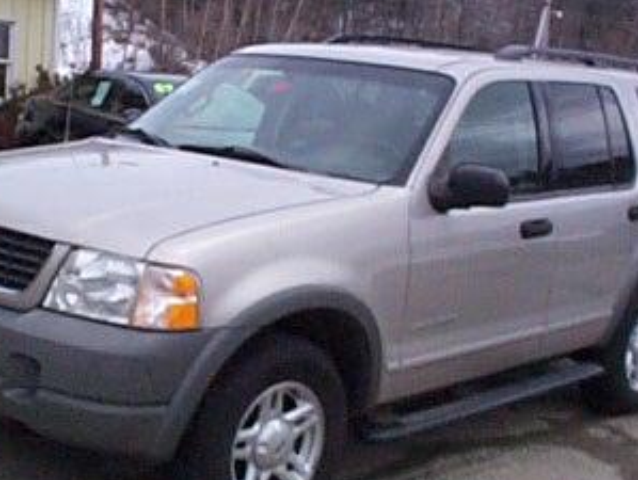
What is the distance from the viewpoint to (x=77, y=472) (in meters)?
4.84

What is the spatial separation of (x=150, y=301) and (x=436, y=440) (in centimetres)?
254

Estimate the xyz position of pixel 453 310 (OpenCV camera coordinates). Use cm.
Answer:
(58, 31, 507)

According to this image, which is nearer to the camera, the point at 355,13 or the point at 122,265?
the point at 122,265

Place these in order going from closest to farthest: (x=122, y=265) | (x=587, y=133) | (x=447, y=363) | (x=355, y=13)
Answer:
1. (x=122, y=265)
2. (x=447, y=363)
3. (x=587, y=133)
4. (x=355, y=13)

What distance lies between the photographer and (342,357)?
4680 millimetres

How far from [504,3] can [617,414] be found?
5748 cm

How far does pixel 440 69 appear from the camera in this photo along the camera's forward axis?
535cm

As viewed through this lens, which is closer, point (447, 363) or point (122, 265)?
point (122, 265)

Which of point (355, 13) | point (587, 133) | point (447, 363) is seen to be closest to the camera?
point (447, 363)

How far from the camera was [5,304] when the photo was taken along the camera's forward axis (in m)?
4.00

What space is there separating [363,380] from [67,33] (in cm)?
4840

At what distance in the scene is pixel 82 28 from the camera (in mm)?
52133

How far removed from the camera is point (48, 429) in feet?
12.7

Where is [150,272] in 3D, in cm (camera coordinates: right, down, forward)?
(-57, 11, 385)

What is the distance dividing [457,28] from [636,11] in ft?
37.9

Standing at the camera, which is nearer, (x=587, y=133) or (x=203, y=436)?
(x=203, y=436)

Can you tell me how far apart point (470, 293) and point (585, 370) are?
145 centimetres

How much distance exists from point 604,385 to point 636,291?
0.55 meters

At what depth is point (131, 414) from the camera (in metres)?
3.81

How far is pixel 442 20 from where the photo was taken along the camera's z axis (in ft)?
199

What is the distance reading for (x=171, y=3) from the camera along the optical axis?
59.8 meters

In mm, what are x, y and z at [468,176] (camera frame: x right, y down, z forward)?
(601, -258, 4781)
